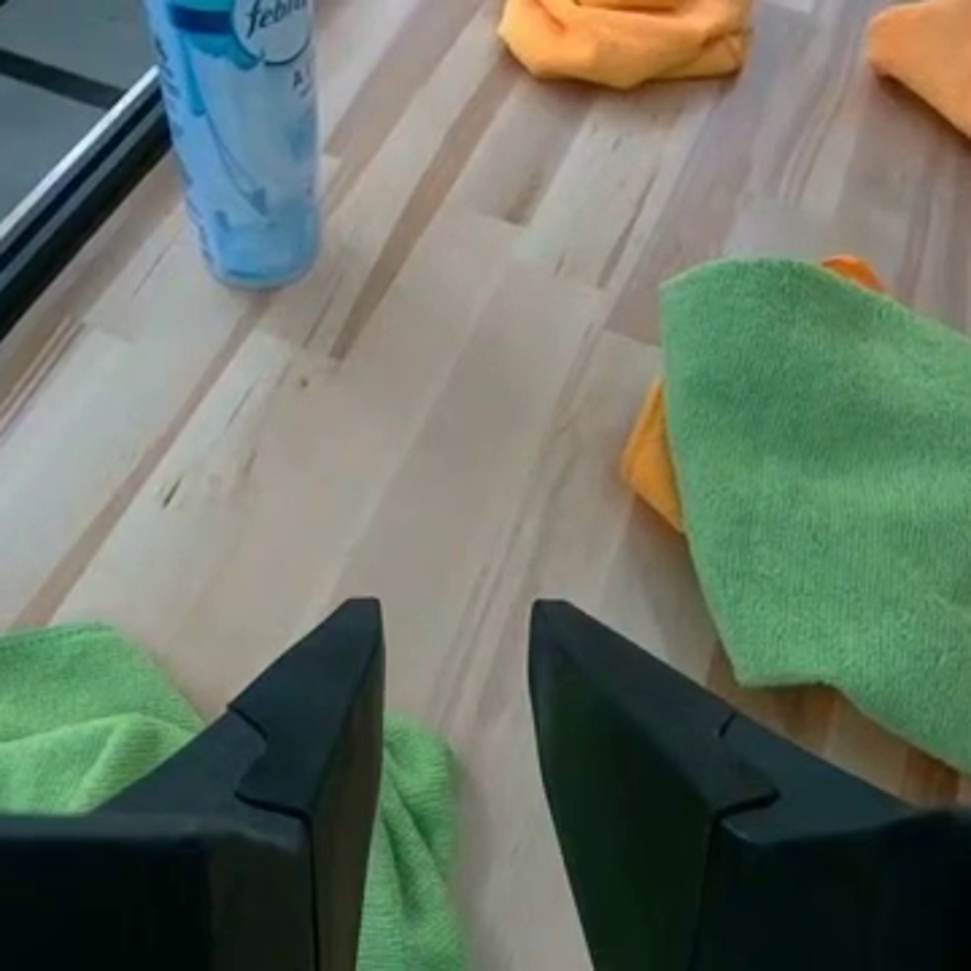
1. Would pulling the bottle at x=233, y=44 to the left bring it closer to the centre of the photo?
no
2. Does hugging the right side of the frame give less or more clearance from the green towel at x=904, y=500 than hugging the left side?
less
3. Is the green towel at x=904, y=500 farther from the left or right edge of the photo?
left
